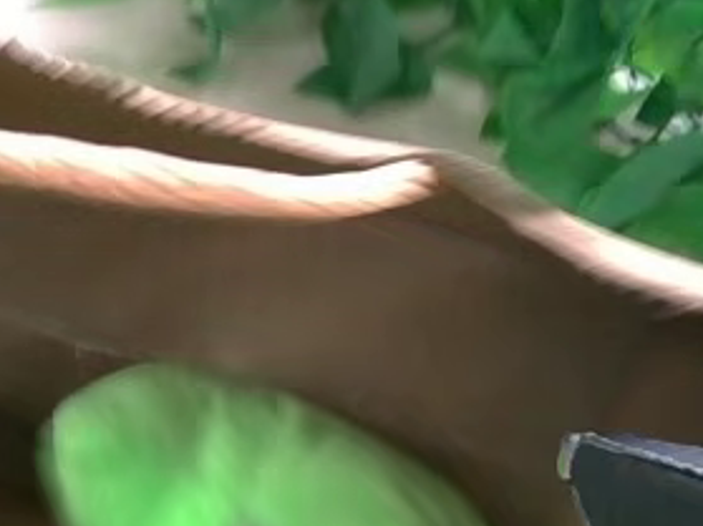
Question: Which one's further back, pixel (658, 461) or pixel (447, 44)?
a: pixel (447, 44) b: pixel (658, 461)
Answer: a

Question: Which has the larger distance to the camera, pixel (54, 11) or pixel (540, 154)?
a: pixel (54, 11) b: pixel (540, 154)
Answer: a

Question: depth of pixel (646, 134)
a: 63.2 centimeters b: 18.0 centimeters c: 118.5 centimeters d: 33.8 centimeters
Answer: d

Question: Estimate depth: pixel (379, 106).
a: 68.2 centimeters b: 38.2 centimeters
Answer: b

